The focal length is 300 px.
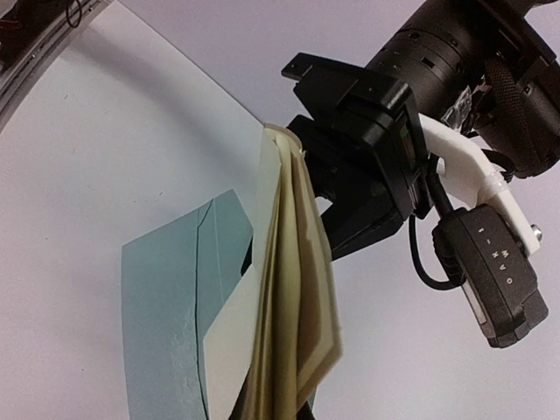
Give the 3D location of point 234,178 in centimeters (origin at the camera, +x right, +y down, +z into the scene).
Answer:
(-8.3, -6.9, 63.5)

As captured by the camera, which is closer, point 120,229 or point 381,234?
point 381,234

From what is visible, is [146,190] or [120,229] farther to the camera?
[146,190]

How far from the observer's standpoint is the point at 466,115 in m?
0.140

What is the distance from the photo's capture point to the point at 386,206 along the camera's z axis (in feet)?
0.411

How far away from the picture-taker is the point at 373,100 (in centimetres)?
9.7

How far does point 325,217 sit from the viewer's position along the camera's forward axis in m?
0.128

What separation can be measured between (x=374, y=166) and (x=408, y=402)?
59.0cm

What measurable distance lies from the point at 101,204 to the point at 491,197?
44.3 centimetres

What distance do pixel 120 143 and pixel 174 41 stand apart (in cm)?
28.1

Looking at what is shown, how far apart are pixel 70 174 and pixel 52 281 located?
14.9cm

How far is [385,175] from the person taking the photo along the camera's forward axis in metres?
0.111

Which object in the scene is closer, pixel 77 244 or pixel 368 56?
pixel 77 244

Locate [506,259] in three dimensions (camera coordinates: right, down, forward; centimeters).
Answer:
(7.8, 1.6, 7.9)

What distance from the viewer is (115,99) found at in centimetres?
43.1

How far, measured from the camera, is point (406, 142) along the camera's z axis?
10.8 cm

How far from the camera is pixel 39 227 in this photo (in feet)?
1.005
